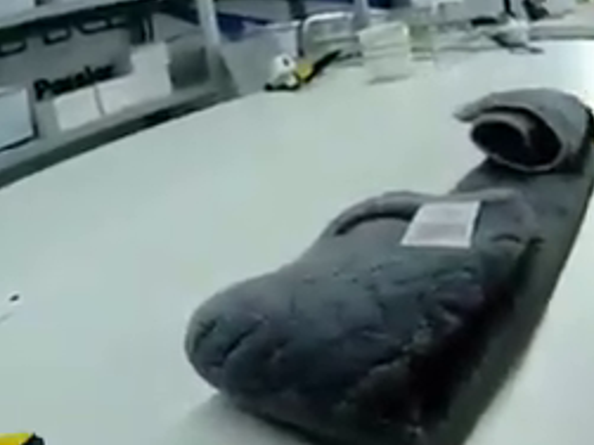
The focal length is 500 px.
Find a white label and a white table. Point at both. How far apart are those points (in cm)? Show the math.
White label: pixel (441, 223), depth ≈ 22.6 cm
White table: pixel (39, 368), depth ≈ 25.7 cm
Offset across the image ≈ 24.2 cm
Depth offset = 25.7 - 22.6 = 3.1 cm
Straight-line distance = √(offset across the image² + depth offset²) = √(24.2² + 3.1²) = 24.4 cm
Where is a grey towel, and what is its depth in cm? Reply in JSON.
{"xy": [394, 297], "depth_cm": 18.0}
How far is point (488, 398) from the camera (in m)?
0.187
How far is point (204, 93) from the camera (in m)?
2.449
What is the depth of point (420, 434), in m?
0.150
